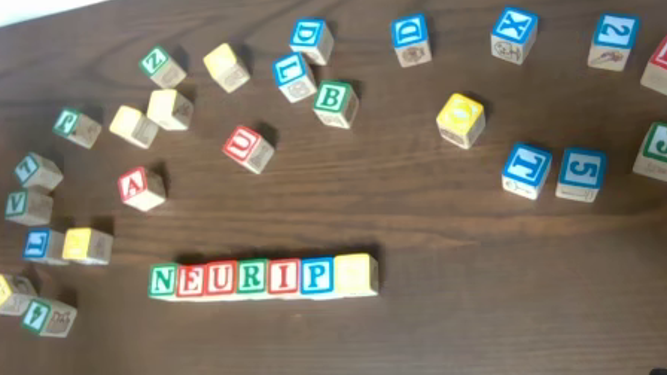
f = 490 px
<question>Verify: width of the yellow cube at (x=353, y=267) > 0.7 inches?</question>
<answer>Yes</answer>
<question>Verify: width of the yellow-faced cube at (x=460, y=119) > 3 inches?</question>
<answer>No</answer>
<question>The yellow-faced cube at (x=460, y=119) vs the pale wooden cube at (x=9, y=293), which is nearer the lens?</question>
<answer>The yellow-faced cube</answer>
<question>Range to the yellow cube at (x=353, y=267)?</question>
<answer>15.5 inches</answer>
